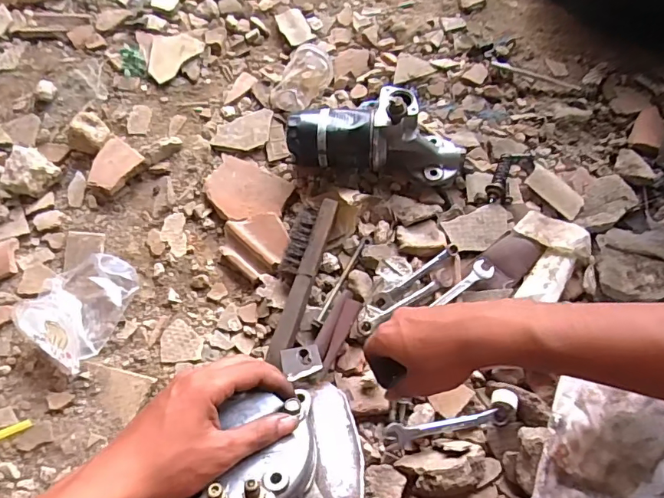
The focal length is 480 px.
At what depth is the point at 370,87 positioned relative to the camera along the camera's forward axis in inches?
28.25

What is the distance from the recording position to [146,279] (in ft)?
1.944

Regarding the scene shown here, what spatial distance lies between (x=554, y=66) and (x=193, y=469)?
77.2 cm

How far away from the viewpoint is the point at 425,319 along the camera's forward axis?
382 mm

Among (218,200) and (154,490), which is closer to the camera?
(154,490)

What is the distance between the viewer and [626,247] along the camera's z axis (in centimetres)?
61.4

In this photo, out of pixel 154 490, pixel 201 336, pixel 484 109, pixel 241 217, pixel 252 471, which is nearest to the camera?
pixel 154 490

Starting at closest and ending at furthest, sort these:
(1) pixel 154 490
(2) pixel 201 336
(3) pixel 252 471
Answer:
(1) pixel 154 490, (3) pixel 252 471, (2) pixel 201 336

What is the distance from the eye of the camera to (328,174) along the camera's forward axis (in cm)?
67.2

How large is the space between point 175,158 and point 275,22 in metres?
0.300

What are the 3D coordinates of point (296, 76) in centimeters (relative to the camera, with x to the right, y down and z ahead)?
(-5.3, -25.5, 70.8)

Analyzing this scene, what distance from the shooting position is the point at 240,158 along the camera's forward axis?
0.670m

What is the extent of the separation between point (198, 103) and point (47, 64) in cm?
24.4

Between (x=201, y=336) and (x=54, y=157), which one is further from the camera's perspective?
(x=54, y=157)

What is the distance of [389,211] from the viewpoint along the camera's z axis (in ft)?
2.060

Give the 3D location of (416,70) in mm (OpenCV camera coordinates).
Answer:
(131, -278, 739)

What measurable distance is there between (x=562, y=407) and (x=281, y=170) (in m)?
0.455

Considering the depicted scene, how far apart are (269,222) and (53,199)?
0.949 ft

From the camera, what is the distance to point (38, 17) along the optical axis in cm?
75.6

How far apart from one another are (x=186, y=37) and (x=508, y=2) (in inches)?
21.19

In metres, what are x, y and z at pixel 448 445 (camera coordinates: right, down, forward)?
(0.126, 0.211, 0.512)

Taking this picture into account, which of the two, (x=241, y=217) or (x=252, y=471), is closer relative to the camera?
(x=252, y=471)

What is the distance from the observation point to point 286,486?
33.0cm
